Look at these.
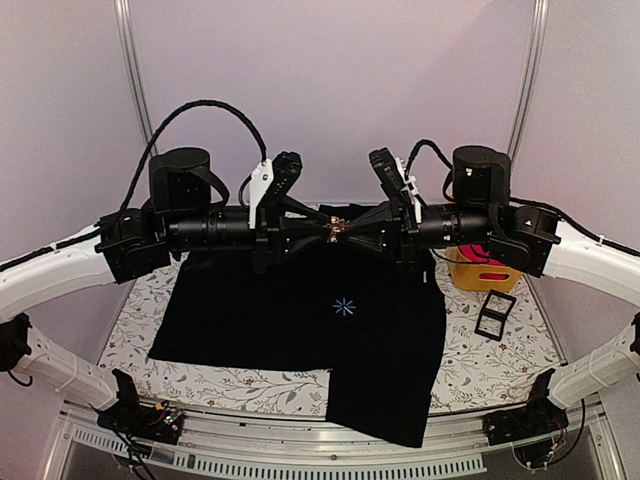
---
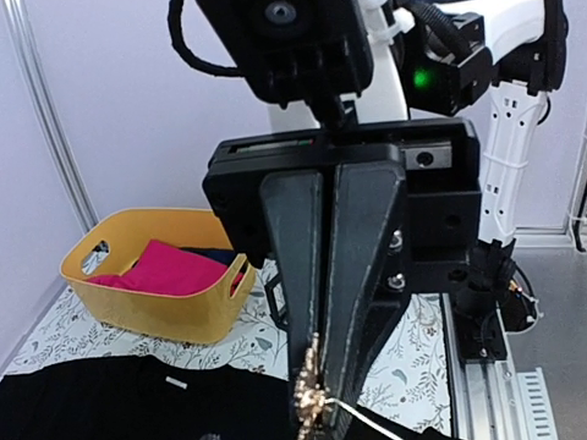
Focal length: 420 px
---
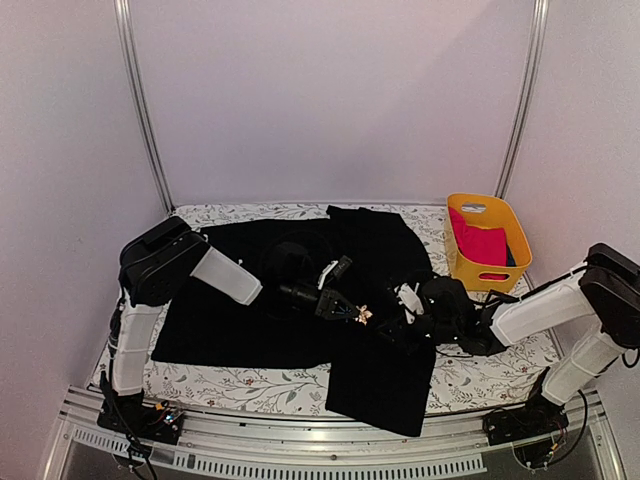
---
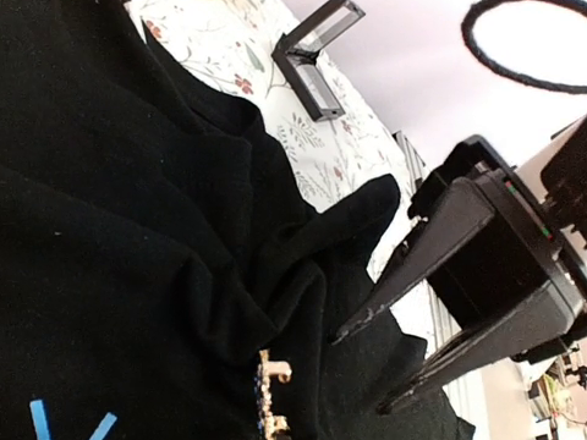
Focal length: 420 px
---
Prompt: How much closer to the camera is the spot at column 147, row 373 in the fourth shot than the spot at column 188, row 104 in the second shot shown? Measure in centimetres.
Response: 59.0

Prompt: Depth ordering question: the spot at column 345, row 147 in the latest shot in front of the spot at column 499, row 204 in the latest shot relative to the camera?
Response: no

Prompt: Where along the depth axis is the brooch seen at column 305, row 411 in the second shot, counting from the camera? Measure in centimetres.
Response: 8.6

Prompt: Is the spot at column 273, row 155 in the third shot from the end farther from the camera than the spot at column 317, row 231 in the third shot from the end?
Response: yes

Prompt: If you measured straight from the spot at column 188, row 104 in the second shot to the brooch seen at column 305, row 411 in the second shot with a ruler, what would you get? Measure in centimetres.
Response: 69.3

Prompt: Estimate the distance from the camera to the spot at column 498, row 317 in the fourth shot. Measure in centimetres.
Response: 14.0

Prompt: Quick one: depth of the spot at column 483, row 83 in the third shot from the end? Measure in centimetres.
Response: 23.1

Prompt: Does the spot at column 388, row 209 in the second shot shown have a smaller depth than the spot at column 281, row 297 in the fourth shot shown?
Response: yes

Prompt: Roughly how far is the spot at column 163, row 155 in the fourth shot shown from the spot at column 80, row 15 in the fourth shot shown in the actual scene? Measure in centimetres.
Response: 8.1

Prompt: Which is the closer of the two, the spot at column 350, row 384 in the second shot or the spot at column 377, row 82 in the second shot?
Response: spot at column 350, row 384 in the second shot

